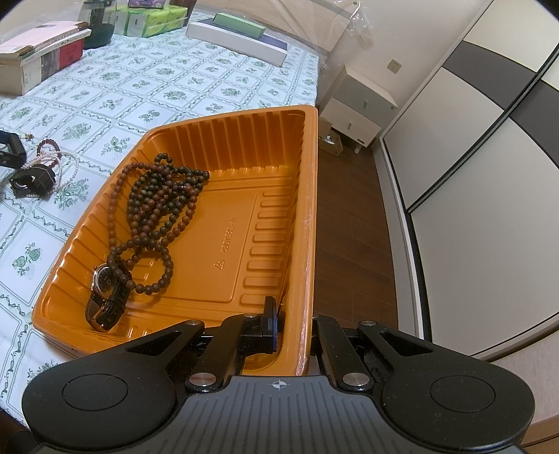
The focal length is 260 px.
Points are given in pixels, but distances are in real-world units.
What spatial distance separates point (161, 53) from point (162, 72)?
136 millimetres

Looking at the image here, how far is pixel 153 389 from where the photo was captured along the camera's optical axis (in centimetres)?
4.7

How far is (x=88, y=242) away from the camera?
18.5 centimetres

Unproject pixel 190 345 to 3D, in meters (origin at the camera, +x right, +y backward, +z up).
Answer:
(-0.027, -0.072, -0.032)

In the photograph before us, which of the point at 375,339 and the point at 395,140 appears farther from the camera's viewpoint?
the point at 395,140

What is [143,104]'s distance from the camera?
36.7 cm

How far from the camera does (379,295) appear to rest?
3.569ft

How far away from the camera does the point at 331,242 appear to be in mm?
1137

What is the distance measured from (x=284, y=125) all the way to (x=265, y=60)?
0.66m

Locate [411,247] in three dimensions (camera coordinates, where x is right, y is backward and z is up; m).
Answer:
(0.647, -1.179, -0.028)

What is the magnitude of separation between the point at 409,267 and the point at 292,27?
5.301ft

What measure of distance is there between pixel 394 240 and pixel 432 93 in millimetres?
1088

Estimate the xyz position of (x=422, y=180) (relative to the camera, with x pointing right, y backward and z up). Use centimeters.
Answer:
(78.6, -126.2, 33.9)

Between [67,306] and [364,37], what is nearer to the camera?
[67,306]

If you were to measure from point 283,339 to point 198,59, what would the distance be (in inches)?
28.66

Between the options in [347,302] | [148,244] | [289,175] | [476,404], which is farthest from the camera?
[347,302]

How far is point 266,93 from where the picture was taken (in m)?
0.56

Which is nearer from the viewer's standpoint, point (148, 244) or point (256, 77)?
point (148, 244)

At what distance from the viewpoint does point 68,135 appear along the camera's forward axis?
0.875ft

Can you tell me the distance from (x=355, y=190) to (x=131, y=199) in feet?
4.51

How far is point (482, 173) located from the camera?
0.87m

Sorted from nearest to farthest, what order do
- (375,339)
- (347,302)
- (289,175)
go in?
(375,339) < (289,175) < (347,302)

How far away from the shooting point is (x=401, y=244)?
1.24 m
